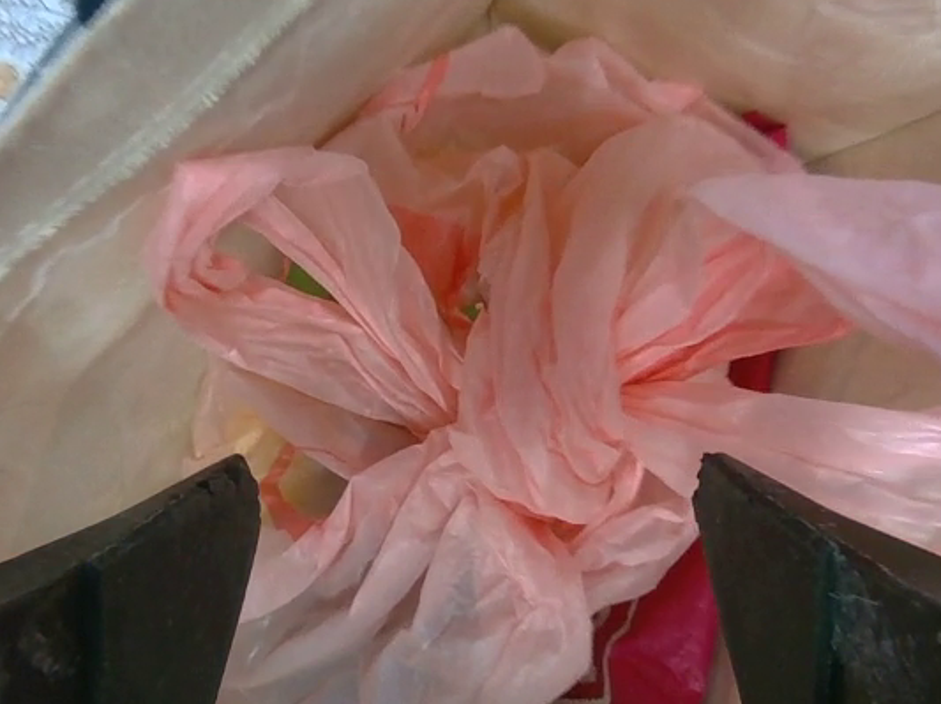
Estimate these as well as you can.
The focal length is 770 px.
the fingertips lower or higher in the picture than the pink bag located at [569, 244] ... lower
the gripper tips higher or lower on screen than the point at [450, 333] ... lower
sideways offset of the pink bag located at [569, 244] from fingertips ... right by 0.02 m
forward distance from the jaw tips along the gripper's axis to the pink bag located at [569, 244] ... 0.06 m
